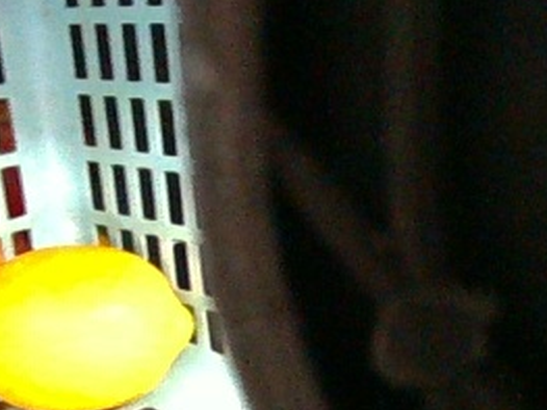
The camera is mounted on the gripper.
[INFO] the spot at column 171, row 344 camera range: 12.6 inches
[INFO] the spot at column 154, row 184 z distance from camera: 13.1 inches
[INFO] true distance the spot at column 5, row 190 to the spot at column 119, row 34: 2.9 inches
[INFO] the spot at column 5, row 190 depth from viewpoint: 12.9 inches
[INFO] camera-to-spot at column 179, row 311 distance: 12.8 inches
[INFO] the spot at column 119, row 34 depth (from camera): 12.6 inches
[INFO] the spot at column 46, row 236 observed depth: 13.4 inches
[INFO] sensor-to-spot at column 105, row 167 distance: 13.3 inches
